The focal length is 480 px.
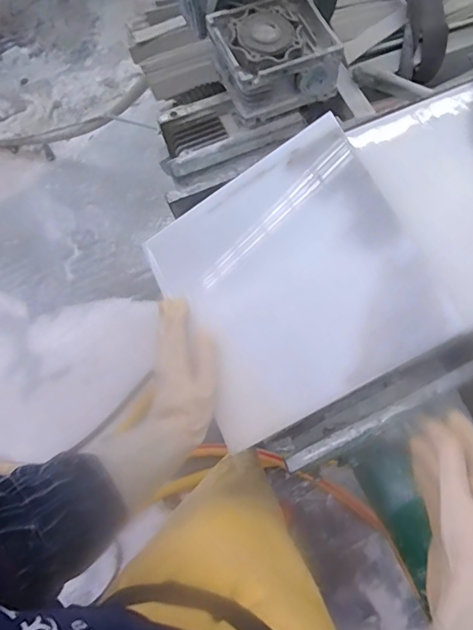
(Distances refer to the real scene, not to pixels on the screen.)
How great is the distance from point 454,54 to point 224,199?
59.8 centimetres

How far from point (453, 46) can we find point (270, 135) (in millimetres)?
479

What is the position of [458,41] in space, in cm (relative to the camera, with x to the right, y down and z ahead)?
(42.2, -52.3, 83.3)

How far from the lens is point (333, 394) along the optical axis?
52.5cm

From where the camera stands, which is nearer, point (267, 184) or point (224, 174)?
point (267, 184)

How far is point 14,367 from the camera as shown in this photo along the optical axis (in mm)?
1411

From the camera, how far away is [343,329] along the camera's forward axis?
0.530 metres

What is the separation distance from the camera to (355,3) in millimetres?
863

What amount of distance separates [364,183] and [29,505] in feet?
1.474

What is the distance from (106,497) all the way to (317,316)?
10.97 inches

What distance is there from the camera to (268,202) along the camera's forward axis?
1.934 feet

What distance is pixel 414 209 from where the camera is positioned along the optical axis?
0.547 m

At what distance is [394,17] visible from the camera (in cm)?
87.1

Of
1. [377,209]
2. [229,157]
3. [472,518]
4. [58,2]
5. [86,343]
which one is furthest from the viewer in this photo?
[58,2]

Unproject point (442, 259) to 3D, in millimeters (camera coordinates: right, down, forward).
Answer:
(248, -67, 539)

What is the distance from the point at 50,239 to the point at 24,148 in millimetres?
332

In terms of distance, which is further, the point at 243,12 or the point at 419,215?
the point at 243,12

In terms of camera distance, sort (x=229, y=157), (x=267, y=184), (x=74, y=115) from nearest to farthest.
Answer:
1. (x=267, y=184)
2. (x=229, y=157)
3. (x=74, y=115)

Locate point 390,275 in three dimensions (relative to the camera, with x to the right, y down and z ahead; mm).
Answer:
(173, -45, 511)

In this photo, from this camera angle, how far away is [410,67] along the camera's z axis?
84.3 centimetres

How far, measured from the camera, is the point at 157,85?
1.015 metres

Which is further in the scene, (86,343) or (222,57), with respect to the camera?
(86,343)

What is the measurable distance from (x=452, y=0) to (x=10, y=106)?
137.2 centimetres
